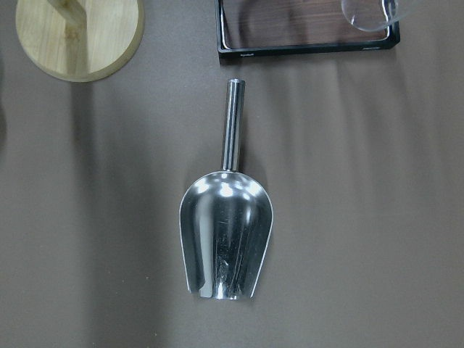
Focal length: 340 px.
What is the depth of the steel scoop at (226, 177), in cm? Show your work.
True span: about 21.4 cm
Endpoints: (226, 102), (226, 299)
Span in pixels = 299 - 102 = 197 px
Distance = focal length * true span / span in pixels = 340 * 21.4 / 197 = 36.9 cm
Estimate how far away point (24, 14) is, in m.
0.389
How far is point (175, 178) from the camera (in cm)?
39.0
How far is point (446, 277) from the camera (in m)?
0.386
